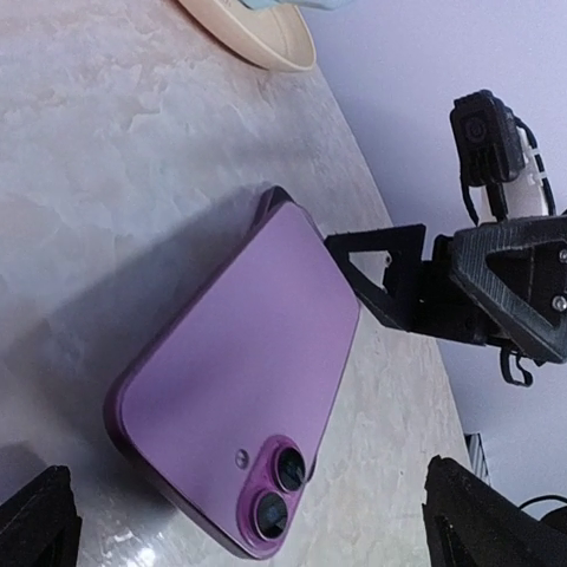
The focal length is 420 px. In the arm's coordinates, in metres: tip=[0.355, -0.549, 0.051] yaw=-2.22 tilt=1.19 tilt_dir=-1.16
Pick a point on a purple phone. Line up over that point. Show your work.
Purple phone: at (217, 412)
Where the gripper would land: (213, 490)
Gap right in the picture ≈ 0.002 m
Gap up in the picture ≈ 0.022 m
Picture right, in the arm's axes = (cos(yaw), sin(yaw)) = (cos(-2.22), sin(-2.22)) = (-0.605, -0.797)
Picture up, in the arm's axes = (-sin(yaw), cos(yaw)) = (0.797, -0.605)
Move = gap right · picture right + gap up · picture up = 0.002 · (-0.605, -0.797) + 0.022 · (0.797, -0.605) = (0.016, -0.015) m
Goal = tip + move = (0.355, -0.549) + (0.016, -0.015) = (0.371, -0.564) m
Distance to move = √(0.016² + (-0.015)²) = 0.022 m
Lined up before moving (within 0.02 m)? 0.022 ≥ 0.02, so no
